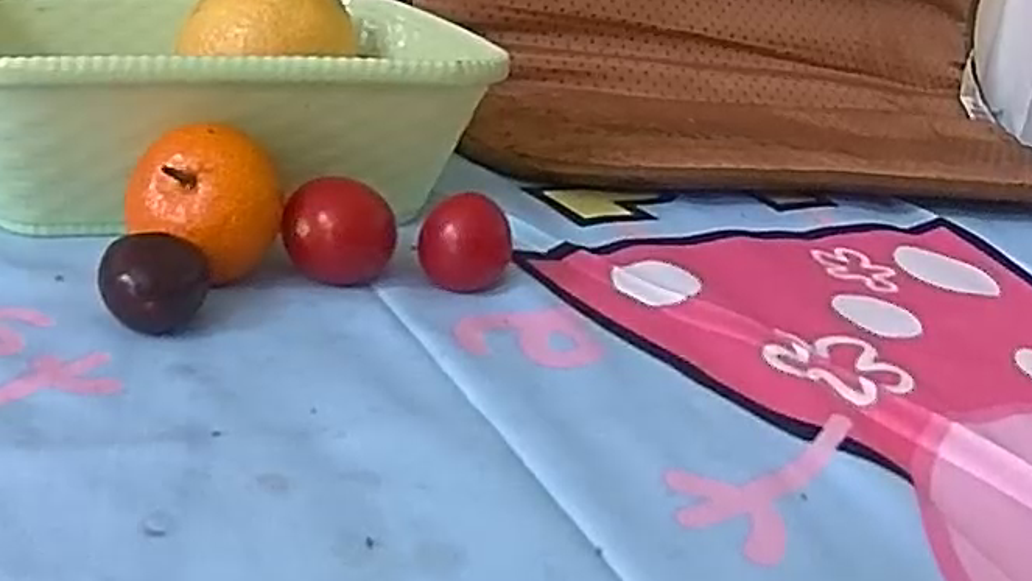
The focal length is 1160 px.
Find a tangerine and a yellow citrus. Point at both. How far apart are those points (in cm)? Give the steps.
Tangerine: pixel (204, 195), depth ≈ 27.7 cm
Yellow citrus: pixel (268, 14), depth ≈ 38.1 cm
Offset across the image ≈ 8.7 cm
Depth offset = 38.1 - 27.7 = 10.4 cm
Distance = √(offset across the image² + depth offset²) = √(8.7² + 10.4²) = 13.6 cm
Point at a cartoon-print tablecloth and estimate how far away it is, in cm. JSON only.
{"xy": [204, 494], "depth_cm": 21.7}
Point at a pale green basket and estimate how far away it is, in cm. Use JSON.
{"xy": [204, 102], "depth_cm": 28.9}
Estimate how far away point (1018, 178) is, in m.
0.449
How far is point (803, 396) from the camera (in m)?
0.274
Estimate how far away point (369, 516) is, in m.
0.217
